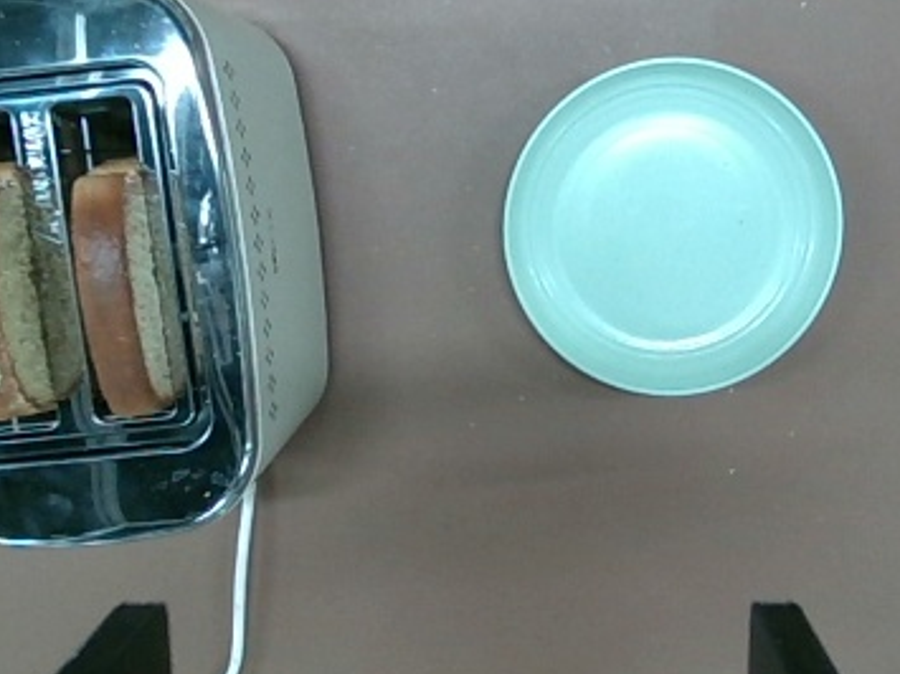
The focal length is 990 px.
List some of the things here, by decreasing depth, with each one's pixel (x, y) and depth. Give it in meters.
mint green plate: [675, 226]; 0.590 m
bread slice: [122, 259]; 0.377 m

